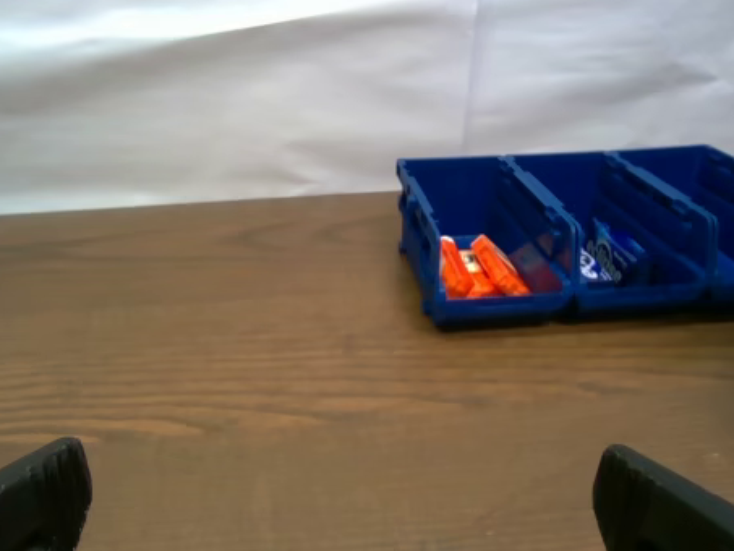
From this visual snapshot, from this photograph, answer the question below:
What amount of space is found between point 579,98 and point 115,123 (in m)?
0.505

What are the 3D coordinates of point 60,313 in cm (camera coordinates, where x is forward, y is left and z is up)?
(41.1, 25.1, -3.1)

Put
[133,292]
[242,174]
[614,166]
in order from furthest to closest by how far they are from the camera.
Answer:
[242,174] → [614,166] → [133,292]

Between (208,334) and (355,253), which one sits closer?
(208,334)

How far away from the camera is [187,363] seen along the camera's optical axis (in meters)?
0.363

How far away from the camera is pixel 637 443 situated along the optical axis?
312mm

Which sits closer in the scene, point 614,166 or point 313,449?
point 313,449

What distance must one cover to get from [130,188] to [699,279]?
0.546 meters

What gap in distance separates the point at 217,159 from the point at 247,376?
12.08 inches

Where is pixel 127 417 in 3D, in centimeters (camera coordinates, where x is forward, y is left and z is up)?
(31.9, 15.1, -8.9)

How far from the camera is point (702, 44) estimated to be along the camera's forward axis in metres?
0.590

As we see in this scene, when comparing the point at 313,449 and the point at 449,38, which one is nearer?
the point at 313,449

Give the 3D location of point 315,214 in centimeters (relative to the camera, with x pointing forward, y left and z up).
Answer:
(57.4, 5.8, 6.6)

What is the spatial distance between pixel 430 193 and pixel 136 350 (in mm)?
290

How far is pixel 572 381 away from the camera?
35.6 cm

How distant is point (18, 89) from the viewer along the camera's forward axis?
507 millimetres

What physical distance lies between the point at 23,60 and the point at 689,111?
2.370 feet

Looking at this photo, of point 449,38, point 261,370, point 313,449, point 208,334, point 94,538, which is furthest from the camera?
point 449,38

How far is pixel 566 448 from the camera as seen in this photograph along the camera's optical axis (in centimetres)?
30.9

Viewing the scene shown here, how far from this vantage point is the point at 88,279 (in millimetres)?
456

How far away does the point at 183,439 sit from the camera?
1.002ft

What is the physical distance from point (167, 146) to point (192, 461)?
0.380 metres

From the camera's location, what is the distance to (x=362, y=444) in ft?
1.008
